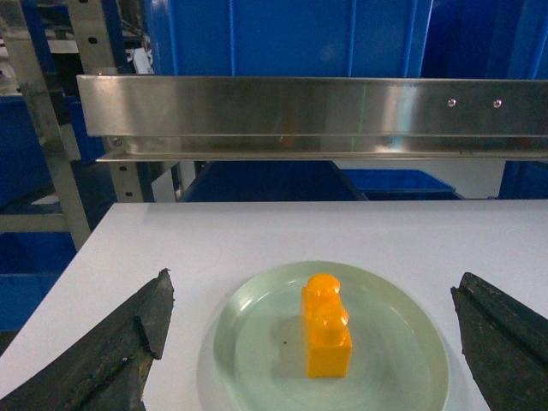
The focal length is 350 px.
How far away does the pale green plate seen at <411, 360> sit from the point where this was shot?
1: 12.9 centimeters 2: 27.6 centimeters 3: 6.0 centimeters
2

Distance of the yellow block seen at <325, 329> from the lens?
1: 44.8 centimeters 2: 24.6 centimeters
2

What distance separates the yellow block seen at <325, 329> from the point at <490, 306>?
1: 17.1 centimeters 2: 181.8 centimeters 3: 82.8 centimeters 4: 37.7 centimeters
1

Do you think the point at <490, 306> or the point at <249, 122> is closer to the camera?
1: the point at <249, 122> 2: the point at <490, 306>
2

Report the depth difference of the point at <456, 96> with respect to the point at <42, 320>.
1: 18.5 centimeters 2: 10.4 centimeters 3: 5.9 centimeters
2

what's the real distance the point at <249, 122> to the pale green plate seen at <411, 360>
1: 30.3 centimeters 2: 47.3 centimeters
1

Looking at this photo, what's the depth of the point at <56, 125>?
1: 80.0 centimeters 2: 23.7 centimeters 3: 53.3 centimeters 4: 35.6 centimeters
3

